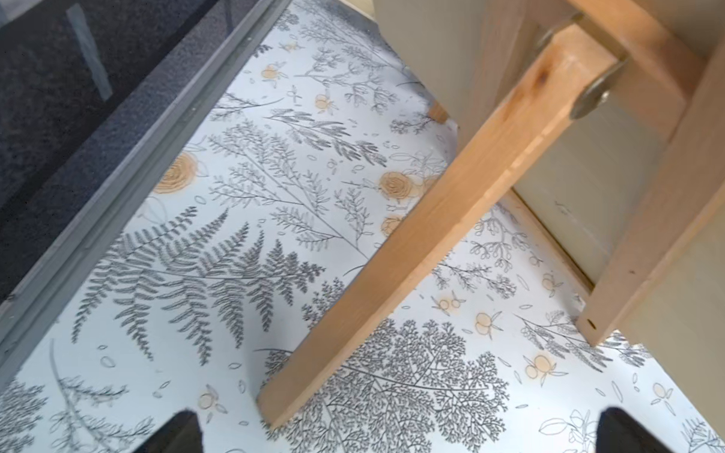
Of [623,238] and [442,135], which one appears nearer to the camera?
[623,238]

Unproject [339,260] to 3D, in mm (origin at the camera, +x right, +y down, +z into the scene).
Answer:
(-16, 22, 297)

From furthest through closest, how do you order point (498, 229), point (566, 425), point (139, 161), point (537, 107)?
point (139, 161), point (498, 229), point (566, 425), point (537, 107)

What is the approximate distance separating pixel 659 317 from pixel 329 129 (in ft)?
0.888

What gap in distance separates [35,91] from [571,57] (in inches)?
11.82

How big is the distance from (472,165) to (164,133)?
1.117ft

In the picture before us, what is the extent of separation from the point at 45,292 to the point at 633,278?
0.365 metres

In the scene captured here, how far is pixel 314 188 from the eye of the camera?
1.061 feet

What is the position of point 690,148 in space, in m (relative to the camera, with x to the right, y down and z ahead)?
(0.092, -0.021, 0.106)

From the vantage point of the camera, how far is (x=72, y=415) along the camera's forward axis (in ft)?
0.760

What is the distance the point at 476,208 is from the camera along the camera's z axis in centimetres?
13.7

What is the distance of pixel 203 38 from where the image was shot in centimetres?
41.7

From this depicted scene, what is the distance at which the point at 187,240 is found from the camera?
0.287 metres

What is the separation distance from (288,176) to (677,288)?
0.257m

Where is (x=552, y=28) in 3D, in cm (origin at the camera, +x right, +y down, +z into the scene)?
(6.2, -6.0, 12.4)

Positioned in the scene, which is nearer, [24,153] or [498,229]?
[24,153]

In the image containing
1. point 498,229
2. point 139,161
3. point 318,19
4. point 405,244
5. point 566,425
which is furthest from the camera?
point 318,19

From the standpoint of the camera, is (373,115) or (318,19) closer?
(373,115)

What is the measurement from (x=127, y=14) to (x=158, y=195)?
130 millimetres

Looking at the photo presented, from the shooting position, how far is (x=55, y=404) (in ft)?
0.766

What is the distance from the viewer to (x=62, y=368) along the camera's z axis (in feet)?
0.792

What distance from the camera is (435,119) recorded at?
0.382 m

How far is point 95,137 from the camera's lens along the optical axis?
12.68 inches
